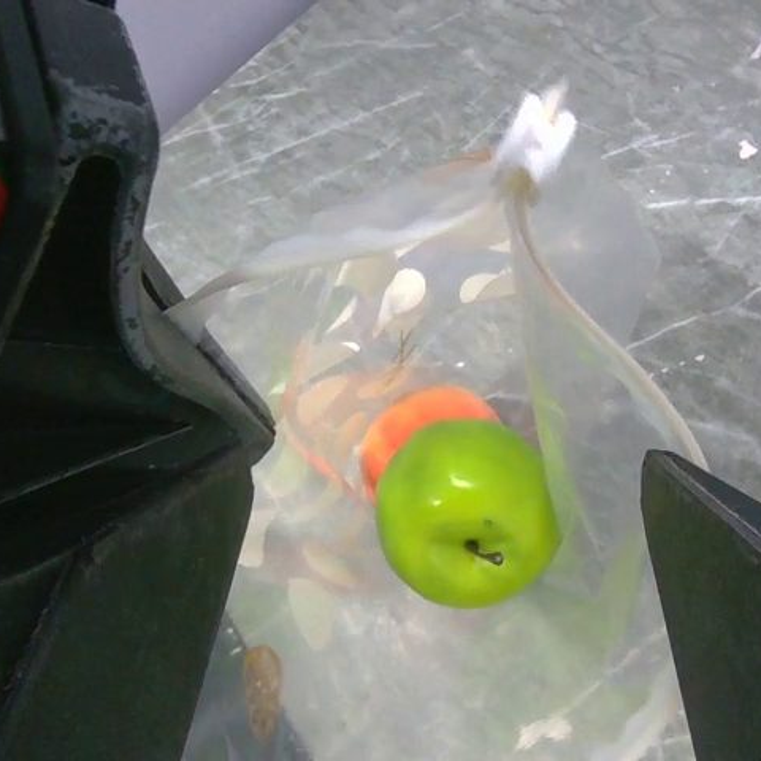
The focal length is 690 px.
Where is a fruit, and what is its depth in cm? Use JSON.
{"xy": [468, 527], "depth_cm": 27.5}
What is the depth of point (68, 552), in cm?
8.7
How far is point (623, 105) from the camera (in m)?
0.450
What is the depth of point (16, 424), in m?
0.112
